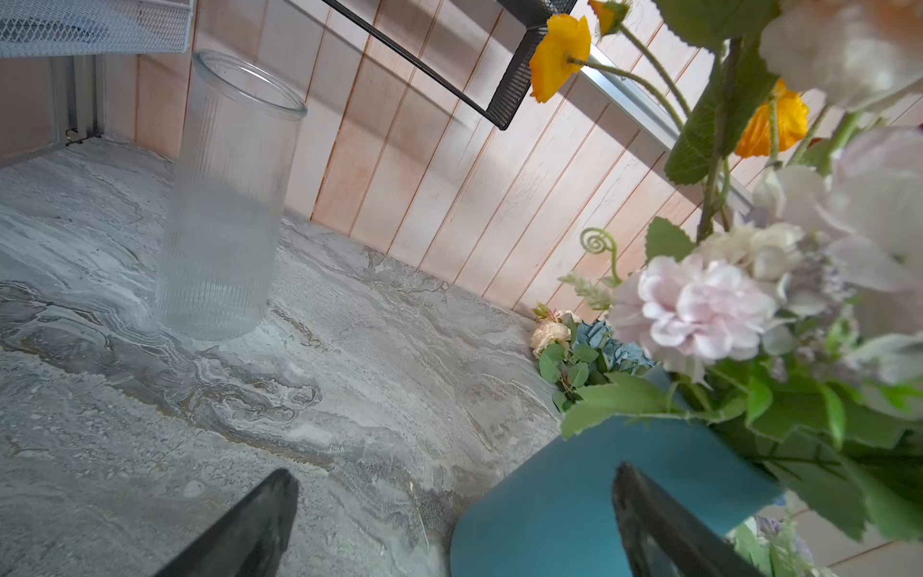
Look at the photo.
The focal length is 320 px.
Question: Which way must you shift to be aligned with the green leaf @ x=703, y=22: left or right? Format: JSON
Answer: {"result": "right"}

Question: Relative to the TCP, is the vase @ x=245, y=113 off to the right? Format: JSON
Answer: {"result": false}

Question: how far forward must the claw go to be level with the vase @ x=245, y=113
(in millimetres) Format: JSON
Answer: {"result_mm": 169}

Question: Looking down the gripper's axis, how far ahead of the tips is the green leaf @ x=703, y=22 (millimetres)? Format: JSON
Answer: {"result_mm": 128}

